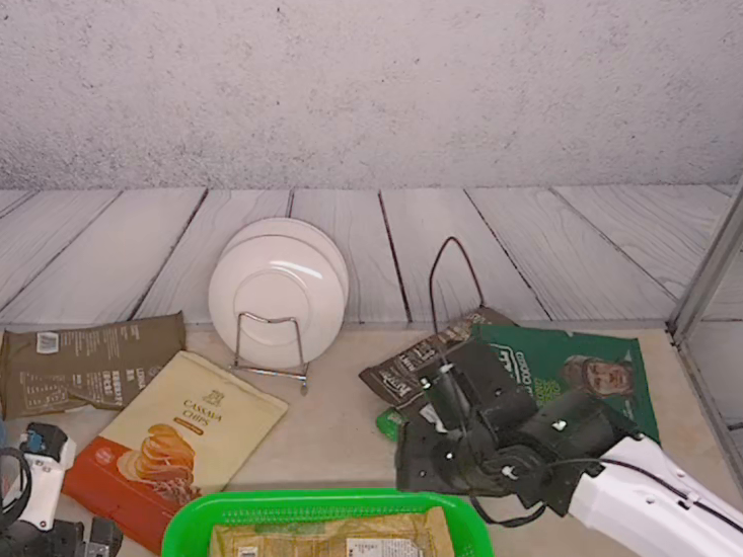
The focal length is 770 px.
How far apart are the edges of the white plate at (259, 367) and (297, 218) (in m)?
0.222
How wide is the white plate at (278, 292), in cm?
20.4
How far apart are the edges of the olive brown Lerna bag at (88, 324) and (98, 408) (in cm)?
17.6
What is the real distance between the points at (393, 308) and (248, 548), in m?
0.511
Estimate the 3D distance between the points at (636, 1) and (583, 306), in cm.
48.2
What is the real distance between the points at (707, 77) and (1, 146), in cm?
91.5
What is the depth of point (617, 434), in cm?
54.1
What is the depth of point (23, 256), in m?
1.165
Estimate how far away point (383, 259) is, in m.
1.164
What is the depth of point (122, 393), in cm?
113.0
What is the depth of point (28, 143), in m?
1.026
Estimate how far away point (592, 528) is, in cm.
54.0
